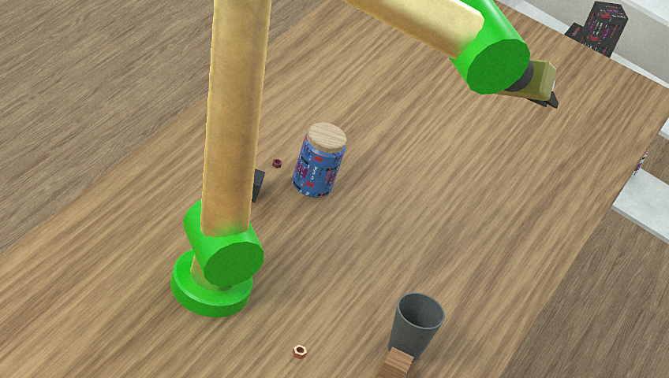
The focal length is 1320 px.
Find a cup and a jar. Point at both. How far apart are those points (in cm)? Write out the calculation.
Cup: at (415, 324), depth ≈ 216.3 cm
Jar: at (319, 160), depth ≈ 232.7 cm
Difference across the image ≈ 31.5 cm
Depth difference = 232.7 − 216.3 = 16.4 cm
Straight-line distance = √(difference across the image² + depth difference²) = √(31.5² + 16.4²) = 35.5 cm
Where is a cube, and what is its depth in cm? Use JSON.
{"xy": [396, 365], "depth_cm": 208.0}
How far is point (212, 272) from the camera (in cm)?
204.2
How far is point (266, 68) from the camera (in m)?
2.65
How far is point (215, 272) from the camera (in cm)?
204.5
